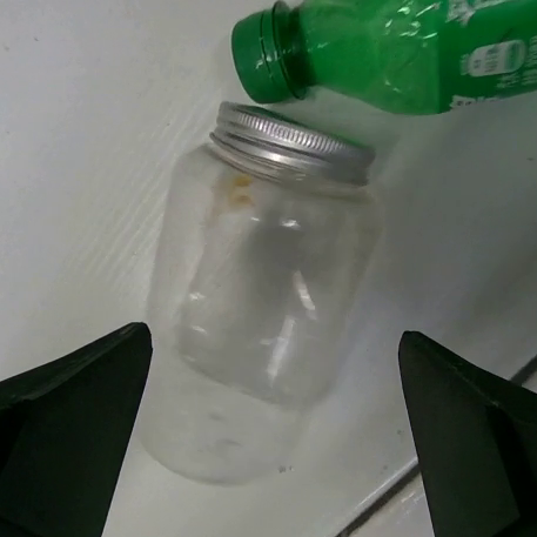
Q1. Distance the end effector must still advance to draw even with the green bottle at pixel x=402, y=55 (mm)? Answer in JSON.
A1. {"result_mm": 54}

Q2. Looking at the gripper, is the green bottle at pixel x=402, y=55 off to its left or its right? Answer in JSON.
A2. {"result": "right"}

